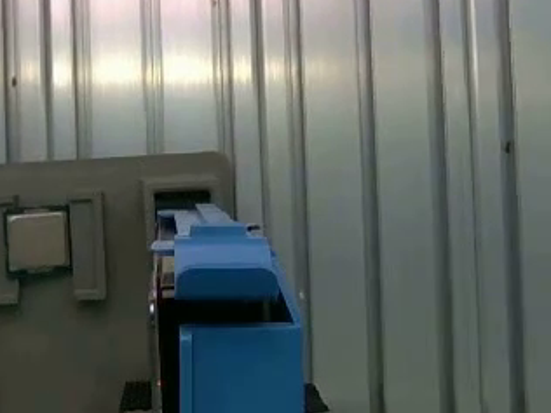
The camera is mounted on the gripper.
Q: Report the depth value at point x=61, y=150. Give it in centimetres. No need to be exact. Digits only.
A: 38
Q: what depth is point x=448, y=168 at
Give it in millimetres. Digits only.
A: 411
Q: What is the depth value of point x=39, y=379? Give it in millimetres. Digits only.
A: 373
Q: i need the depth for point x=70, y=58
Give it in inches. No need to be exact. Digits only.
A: 15
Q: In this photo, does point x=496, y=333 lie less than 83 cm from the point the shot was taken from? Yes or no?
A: Yes
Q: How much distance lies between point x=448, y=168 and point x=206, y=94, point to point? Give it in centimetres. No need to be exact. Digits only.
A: 14
